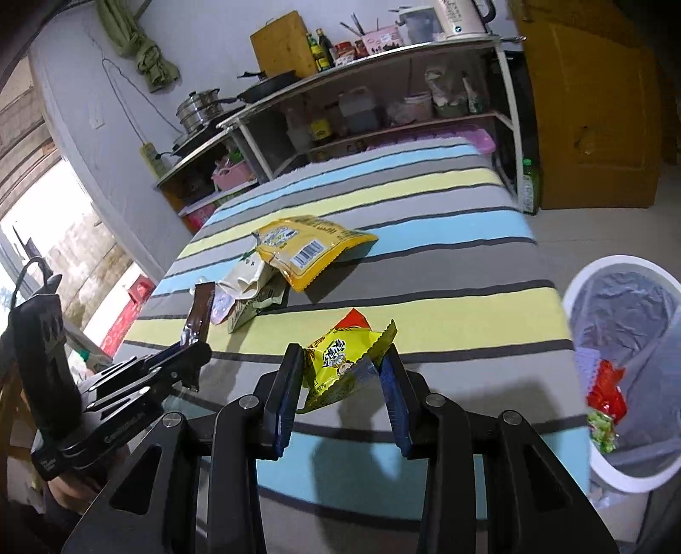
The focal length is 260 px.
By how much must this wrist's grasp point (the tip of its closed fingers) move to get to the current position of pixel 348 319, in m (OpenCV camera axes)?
(0.004, -0.019, 0.009)

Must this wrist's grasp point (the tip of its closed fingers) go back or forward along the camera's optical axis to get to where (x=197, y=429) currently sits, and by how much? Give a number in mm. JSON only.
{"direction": "back", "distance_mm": 64}

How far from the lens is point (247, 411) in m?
0.07

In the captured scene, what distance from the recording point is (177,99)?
3.745 ft

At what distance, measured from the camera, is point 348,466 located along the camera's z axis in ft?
0.41

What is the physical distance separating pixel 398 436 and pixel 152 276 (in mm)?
1651

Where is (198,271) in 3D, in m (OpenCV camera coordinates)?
(-0.227, -0.025, 0.382)

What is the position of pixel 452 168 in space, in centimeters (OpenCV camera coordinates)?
(15.2, -15.7, 30.2)

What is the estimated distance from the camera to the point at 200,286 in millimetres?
208

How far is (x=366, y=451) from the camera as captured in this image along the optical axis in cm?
12.7

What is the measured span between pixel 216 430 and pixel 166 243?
5.152ft

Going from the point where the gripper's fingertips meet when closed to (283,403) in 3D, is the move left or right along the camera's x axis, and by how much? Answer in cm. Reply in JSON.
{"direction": "left", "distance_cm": 1.9}

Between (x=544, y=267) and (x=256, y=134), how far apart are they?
114.2 centimetres

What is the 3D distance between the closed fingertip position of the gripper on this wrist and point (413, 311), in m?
0.08

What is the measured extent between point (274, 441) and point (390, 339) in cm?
6.3

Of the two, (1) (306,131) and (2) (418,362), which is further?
(1) (306,131)

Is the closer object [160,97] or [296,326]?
[296,326]

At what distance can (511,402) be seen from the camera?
0.367ft

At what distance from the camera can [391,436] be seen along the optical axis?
0.13 meters

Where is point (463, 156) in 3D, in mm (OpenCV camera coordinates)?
(182, -191, 318)

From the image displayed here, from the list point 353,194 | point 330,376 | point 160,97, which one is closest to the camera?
point 330,376

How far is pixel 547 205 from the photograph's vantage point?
811mm

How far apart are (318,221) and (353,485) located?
0.753 feet

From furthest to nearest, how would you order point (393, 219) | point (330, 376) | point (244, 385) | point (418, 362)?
point (393, 219)
point (244, 385)
point (418, 362)
point (330, 376)

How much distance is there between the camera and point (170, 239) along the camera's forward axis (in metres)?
1.28

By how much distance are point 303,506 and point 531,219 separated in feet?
3.84

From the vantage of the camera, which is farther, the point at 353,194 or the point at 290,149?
the point at 290,149
